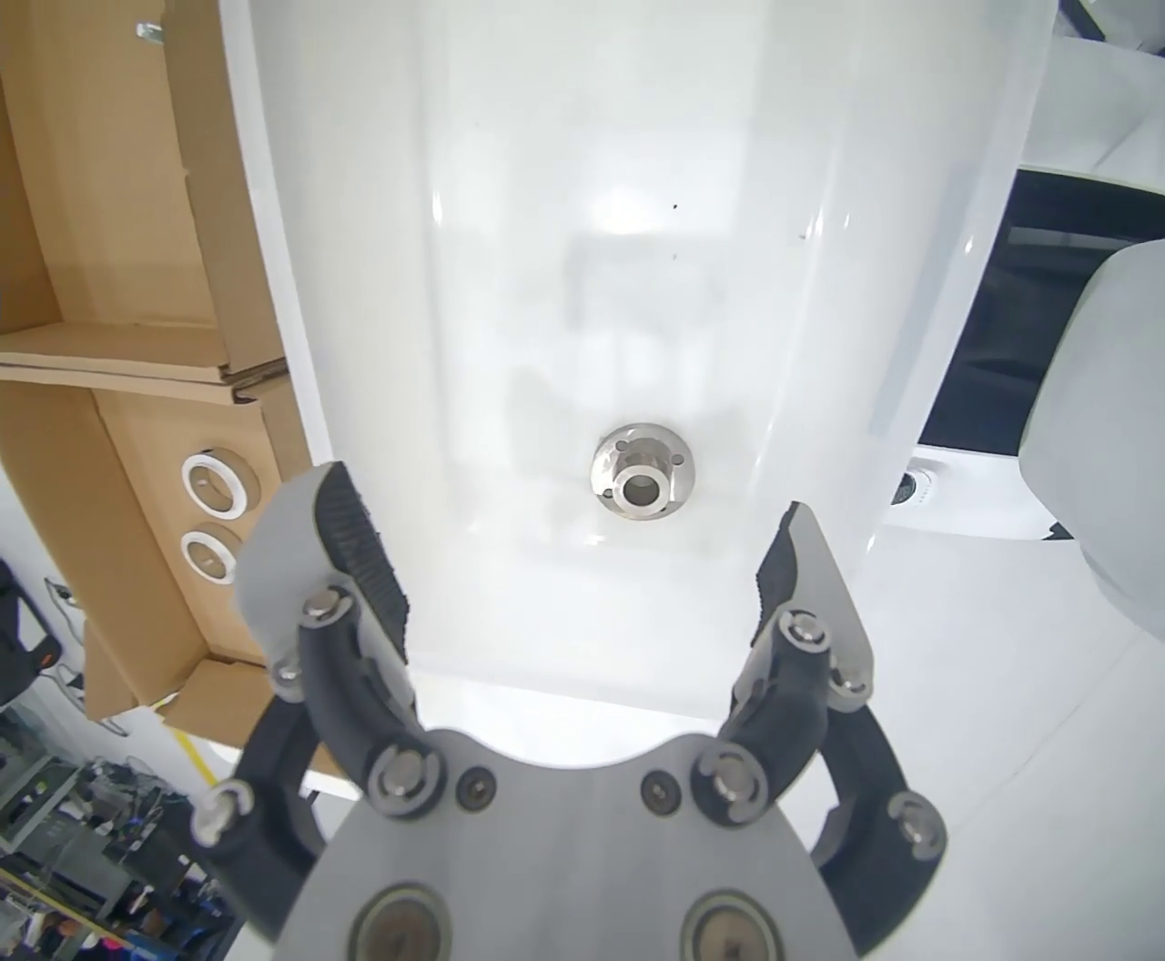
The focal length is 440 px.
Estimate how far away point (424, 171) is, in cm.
19.0
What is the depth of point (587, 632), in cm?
30.9
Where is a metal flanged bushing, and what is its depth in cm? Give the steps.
Pixel: (641, 469)
Endpoints: (591, 471), (694, 471)
Apparent size = 694 - 591 = 103 px
Real size ≈ 5.5 cm
Depth = focal length × real size / apparent size = 440 × 5.5 / 103 = 23.5 cm
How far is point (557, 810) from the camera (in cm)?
5.6
